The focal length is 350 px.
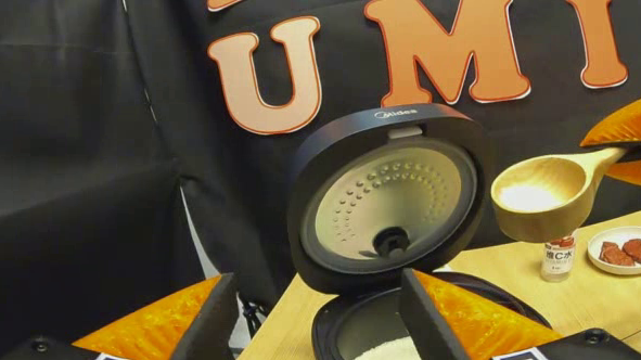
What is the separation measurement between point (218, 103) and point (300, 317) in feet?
2.240

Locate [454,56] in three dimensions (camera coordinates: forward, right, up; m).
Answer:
(0.679, 0.301, 0.298)

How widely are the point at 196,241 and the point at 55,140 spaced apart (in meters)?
0.596

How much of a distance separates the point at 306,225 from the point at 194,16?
32.58 inches

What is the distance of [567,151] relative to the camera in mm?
667

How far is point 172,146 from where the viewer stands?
991 millimetres

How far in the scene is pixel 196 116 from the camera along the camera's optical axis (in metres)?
0.959

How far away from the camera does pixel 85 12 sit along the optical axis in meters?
0.700

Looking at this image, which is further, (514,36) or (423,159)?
(514,36)

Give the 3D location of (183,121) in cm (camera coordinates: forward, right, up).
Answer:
(96.2, -40.8, 18.8)

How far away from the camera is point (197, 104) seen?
3.119 feet

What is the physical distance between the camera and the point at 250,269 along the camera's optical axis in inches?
44.25

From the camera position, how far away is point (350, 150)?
28.8cm

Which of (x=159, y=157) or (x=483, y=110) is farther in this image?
(x=159, y=157)

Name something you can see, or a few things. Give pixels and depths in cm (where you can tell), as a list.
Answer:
- small bottle (558, 258): 51.2 cm
- wooden spoon (547, 195)

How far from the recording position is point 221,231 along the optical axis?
1078 mm

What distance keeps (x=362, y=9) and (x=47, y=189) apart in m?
0.849
